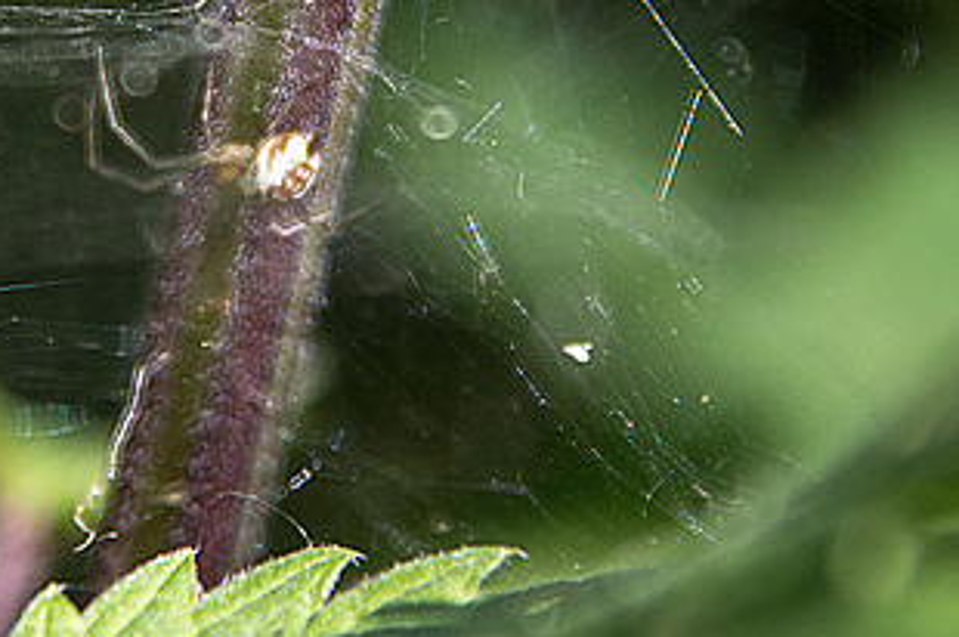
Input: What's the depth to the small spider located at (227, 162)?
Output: 107 mm.
